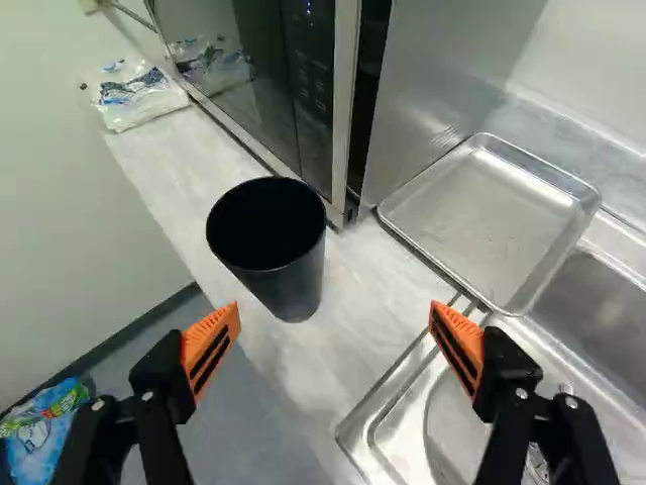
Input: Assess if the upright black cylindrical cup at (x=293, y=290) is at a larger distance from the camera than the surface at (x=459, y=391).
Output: no
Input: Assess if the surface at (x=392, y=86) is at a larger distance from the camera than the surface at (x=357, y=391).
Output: no
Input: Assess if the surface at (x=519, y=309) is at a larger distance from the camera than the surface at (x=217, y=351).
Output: yes
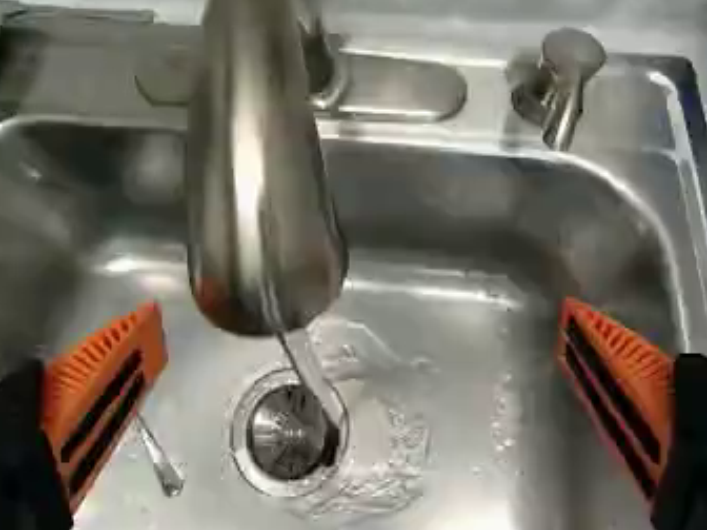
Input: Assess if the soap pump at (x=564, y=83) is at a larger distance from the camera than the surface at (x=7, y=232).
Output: no
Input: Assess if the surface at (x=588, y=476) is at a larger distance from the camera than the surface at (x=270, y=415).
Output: no
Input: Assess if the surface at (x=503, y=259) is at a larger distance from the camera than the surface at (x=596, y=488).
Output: yes
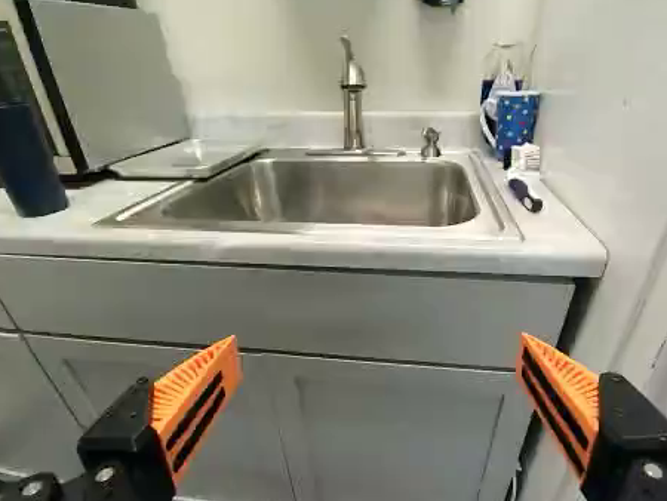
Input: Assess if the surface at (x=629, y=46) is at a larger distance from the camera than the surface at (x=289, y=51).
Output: no
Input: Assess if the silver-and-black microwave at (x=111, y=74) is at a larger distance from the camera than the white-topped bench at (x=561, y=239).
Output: yes
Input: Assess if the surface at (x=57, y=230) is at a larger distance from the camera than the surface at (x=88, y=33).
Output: no
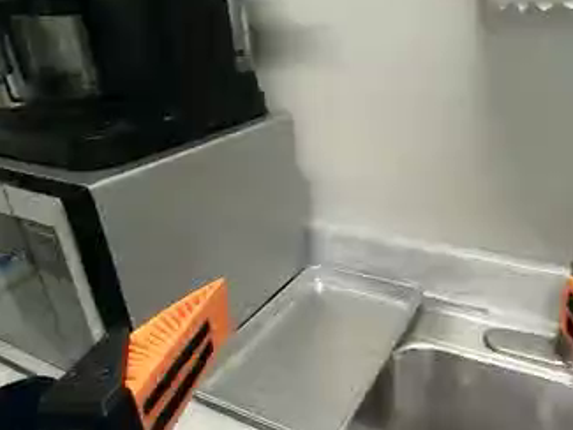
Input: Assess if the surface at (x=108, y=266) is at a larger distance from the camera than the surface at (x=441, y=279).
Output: no
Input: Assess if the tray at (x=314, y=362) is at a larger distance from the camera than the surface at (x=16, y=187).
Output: yes
